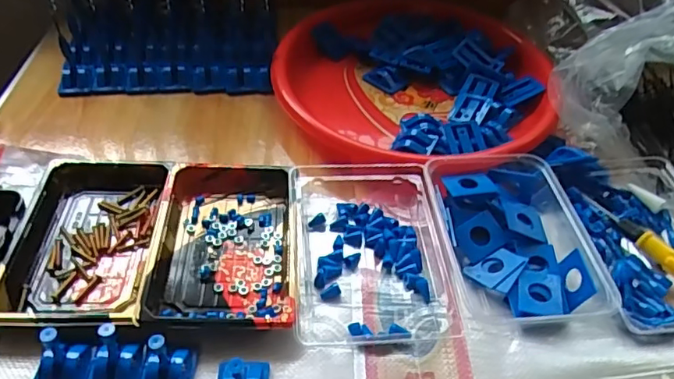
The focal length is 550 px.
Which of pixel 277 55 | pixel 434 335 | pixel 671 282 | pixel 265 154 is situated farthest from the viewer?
pixel 277 55

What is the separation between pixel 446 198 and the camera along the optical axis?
475 mm

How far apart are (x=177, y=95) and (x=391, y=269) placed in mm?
322

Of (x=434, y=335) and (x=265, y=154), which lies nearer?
(x=434, y=335)

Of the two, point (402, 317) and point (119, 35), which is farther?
point (119, 35)

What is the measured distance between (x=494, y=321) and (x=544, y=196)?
137 mm

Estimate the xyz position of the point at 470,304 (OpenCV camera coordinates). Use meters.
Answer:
(0.103, 0.089, 0.424)

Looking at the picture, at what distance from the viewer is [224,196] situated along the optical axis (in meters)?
0.491

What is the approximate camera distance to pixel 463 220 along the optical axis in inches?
18.40

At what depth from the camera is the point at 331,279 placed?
43.5cm

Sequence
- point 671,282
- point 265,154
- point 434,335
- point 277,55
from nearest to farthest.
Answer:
point 434,335
point 671,282
point 265,154
point 277,55

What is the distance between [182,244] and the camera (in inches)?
17.77

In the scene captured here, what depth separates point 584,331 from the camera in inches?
16.33

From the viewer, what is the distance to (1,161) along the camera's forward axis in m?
0.505

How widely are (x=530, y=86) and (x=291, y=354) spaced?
0.401 metres

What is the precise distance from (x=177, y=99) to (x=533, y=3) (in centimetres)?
44.3

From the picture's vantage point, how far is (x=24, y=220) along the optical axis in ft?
1.452

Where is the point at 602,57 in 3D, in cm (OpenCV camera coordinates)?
(26.5, -13.2, 54.6)

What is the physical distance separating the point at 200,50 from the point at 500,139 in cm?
35.5

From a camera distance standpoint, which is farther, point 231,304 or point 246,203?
point 246,203

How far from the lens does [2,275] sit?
402 mm

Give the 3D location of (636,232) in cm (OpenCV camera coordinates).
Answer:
(25.1, 3.6, 46.0)

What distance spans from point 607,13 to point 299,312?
421 mm
